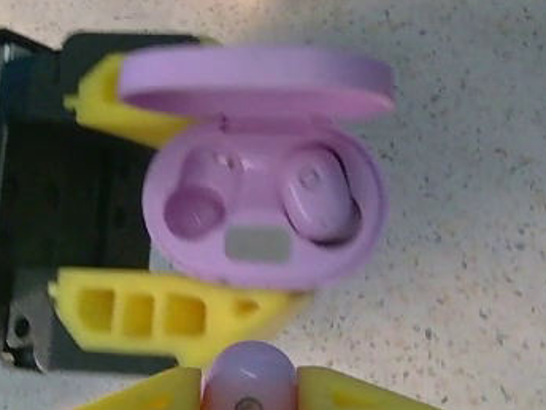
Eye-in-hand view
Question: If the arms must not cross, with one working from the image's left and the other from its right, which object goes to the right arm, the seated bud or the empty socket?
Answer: the seated bud

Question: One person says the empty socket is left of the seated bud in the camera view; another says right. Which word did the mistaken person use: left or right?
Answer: right

